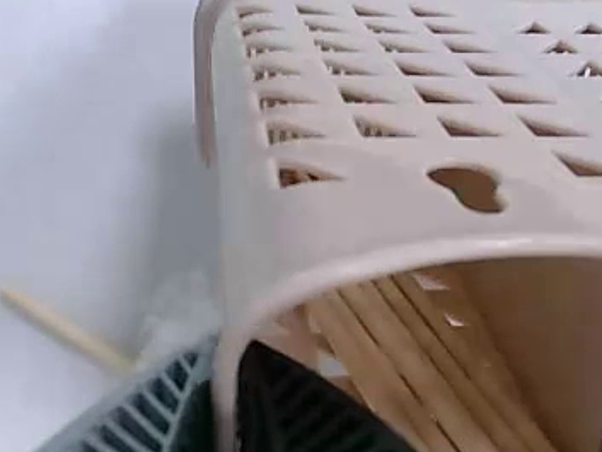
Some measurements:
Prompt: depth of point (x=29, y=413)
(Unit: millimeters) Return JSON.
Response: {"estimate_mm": 249}

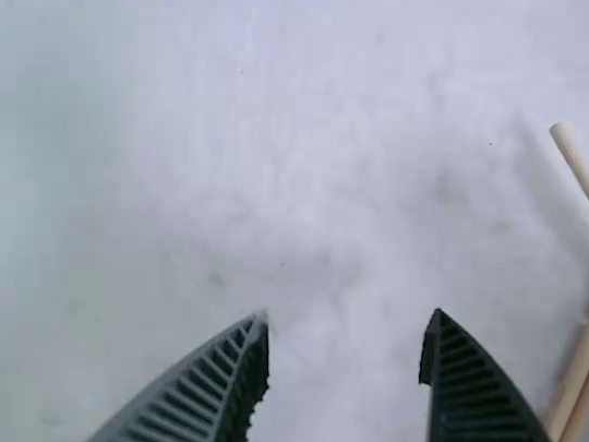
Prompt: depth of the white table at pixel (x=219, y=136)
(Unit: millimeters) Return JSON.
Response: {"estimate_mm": 162}

